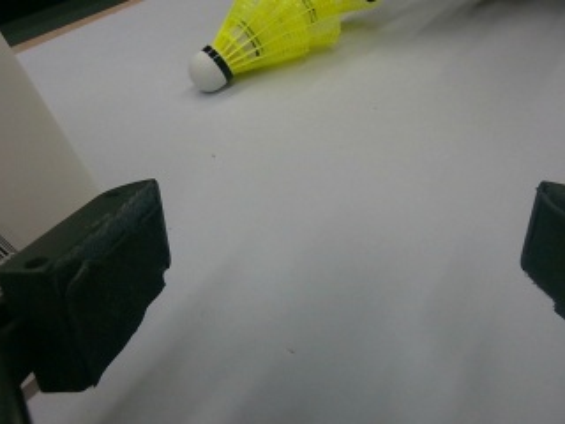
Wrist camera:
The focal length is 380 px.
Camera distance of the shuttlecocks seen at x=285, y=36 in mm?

about 270 millimeters

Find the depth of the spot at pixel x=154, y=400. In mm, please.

about 131 millimeters

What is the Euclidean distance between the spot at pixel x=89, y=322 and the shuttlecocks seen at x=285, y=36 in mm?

about 248 millimeters

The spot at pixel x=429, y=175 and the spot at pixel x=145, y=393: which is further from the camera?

the spot at pixel x=429, y=175

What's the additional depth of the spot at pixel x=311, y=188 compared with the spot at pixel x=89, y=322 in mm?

about 121 millimeters

